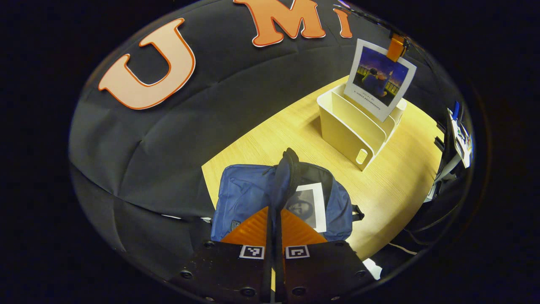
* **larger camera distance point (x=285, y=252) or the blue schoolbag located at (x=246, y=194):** The blue schoolbag located at (x=246, y=194).
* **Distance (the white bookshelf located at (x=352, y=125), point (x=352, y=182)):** 22cm.
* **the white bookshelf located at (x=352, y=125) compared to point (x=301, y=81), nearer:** The white bookshelf located at (x=352, y=125).
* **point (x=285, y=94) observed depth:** 56cm.
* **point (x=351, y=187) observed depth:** 37cm.
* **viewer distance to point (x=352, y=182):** 38cm.
